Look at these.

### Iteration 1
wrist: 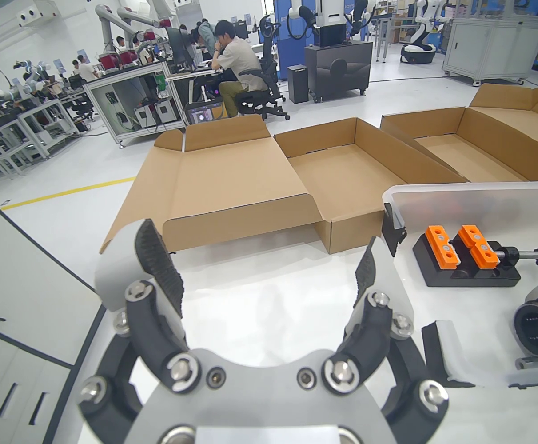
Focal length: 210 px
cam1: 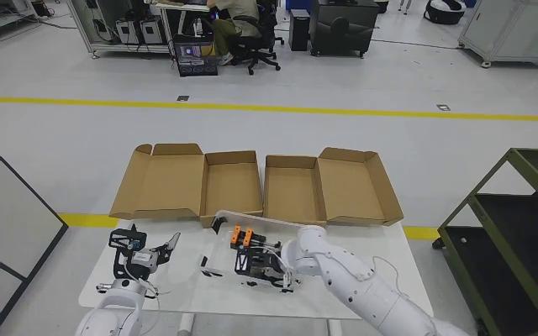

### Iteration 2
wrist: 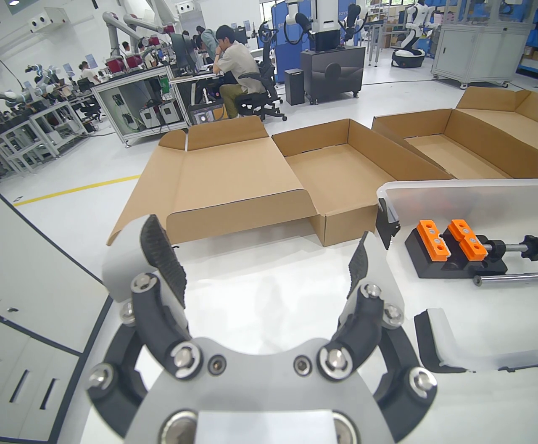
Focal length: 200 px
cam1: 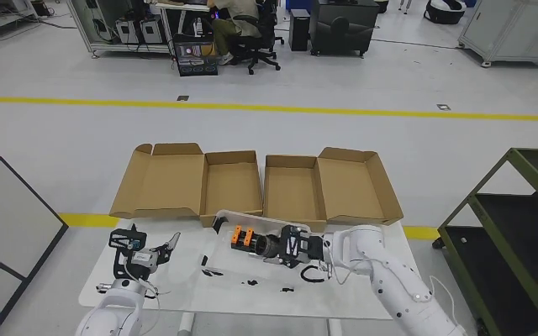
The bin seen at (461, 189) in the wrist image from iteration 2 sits 0.2 metres from the camera.
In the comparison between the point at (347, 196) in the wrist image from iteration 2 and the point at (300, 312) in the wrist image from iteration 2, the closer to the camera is the point at (300, 312) in the wrist image from iteration 2.
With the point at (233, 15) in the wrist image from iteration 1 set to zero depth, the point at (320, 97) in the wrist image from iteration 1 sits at -1.5 metres.
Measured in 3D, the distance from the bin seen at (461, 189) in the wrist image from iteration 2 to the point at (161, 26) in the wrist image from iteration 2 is 4.4 metres.
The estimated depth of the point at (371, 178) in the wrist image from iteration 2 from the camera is 0.4 metres.
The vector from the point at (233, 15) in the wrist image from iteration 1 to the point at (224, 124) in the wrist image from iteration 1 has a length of 6.1 metres.
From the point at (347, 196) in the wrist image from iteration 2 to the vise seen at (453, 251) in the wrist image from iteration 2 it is 0.2 metres.
